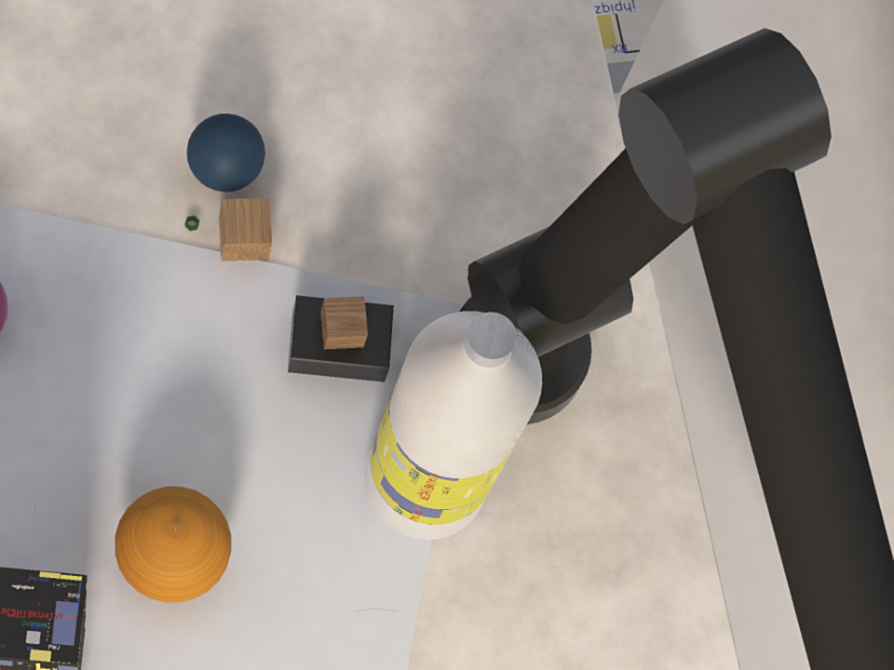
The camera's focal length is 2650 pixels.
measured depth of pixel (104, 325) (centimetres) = 189
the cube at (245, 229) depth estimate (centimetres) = 189
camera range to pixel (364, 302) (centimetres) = 186
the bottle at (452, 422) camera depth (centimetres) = 164
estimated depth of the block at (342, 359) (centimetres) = 187
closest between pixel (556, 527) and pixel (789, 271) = pixel (789, 271)
